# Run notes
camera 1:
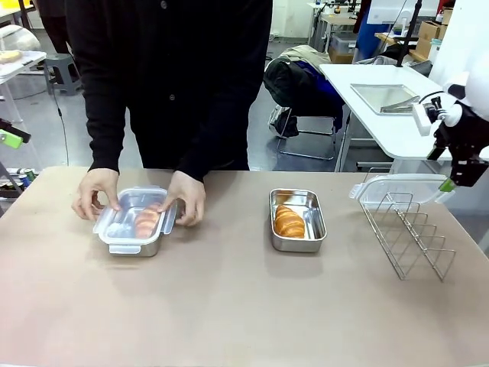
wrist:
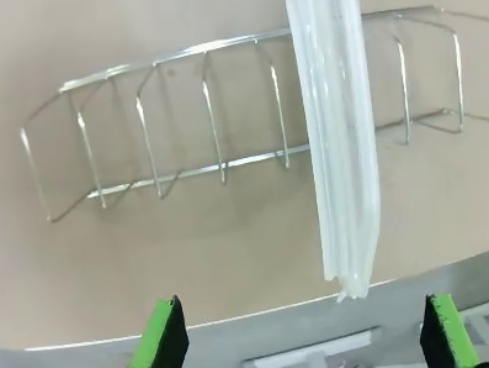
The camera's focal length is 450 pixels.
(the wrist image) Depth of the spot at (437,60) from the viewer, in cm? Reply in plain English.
The z-distance from the camera to the spot at (437,60) is 33.0 cm.

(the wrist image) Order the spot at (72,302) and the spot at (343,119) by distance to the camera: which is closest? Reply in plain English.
Of the spot at (72,302) and the spot at (343,119), the lower depth value goes to the spot at (343,119).

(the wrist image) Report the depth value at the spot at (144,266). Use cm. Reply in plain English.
The camera is separated from the spot at (144,266) by 37.3 cm.

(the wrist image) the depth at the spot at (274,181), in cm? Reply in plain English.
The scene depth at the spot at (274,181) is 35.5 cm.

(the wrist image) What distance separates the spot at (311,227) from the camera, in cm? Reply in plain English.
Relative to the camera, the spot at (311,227) sits at a depth of 37.0 cm.

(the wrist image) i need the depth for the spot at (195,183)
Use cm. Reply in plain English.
The depth of the spot at (195,183) is 35.2 cm.

